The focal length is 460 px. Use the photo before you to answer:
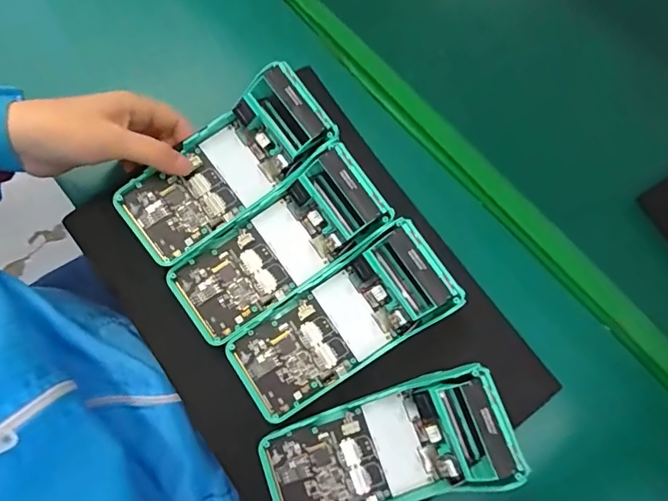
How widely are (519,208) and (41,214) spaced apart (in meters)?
1.12

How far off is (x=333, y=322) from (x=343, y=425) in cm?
7.7

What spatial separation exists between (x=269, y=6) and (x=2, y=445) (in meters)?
0.69

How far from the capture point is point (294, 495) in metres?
0.33

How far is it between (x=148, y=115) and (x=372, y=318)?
24.1 cm

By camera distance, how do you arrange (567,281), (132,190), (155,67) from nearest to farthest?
1. (132,190)
2. (567,281)
3. (155,67)

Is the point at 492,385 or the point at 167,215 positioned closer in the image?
the point at 492,385

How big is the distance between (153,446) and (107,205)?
0.672ft

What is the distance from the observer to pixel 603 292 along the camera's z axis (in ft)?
1.30

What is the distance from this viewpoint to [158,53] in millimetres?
743

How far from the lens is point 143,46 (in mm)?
727

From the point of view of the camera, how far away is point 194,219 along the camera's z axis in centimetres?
35.8

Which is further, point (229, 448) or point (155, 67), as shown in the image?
point (155, 67)

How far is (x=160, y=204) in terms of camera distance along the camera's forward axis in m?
0.35

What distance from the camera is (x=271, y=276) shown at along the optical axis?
14.34 inches

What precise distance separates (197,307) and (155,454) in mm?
130

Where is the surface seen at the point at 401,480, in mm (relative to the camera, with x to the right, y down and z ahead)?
(49, 169, 339)

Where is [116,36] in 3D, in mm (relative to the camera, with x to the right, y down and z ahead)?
(-350, -343, 706)

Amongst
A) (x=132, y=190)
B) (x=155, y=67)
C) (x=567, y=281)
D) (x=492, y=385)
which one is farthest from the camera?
(x=155, y=67)

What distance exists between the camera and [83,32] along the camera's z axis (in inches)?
27.29

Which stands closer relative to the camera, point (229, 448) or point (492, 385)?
point (492, 385)

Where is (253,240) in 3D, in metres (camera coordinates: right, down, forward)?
(-0.066, -0.008, 0.365)

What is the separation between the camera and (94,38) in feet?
2.31
